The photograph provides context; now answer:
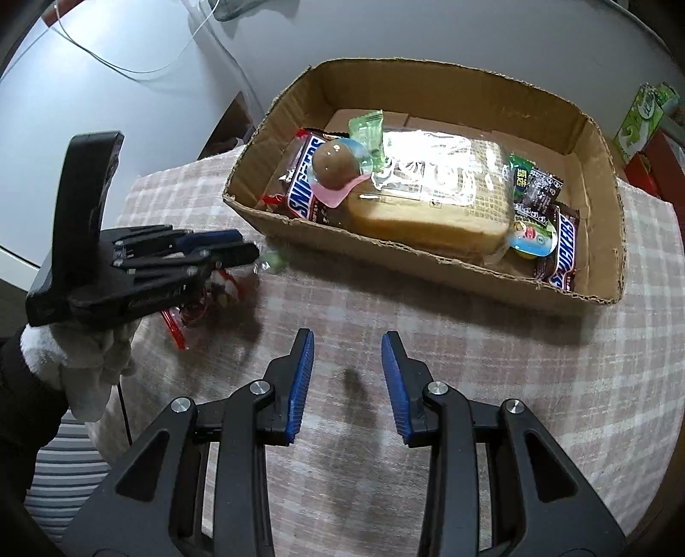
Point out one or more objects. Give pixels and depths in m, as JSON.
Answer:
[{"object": "pink cup", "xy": [336, 169], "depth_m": 0.142}, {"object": "cardboard box", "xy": [471, 82], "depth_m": 0.159}, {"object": "small green candy", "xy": [274, 259], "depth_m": 0.207}, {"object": "wrapped bread loaf", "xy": [433, 202], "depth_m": 0.143}]

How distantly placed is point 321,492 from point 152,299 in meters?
0.168

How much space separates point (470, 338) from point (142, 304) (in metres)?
0.195

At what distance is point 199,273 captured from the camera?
13.9cm

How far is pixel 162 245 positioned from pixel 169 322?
0.066 m

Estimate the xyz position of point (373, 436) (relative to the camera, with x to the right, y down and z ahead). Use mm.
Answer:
(19, 108, 148)

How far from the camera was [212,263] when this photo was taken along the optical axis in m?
0.154

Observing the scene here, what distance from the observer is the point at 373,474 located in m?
0.137

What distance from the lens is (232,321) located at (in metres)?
0.200

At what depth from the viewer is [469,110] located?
0.608 ft

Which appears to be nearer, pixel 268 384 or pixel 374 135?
pixel 268 384

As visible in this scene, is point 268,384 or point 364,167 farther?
point 364,167

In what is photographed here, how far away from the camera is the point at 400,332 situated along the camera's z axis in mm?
168

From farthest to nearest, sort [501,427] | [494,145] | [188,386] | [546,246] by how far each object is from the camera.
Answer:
[188,386] → [494,145] → [546,246] → [501,427]

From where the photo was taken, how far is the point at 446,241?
14.8 cm

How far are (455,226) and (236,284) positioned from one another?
168mm

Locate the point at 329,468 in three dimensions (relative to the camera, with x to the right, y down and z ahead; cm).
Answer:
(-1.0, 13.6, 14.4)

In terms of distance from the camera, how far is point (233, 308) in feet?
0.666
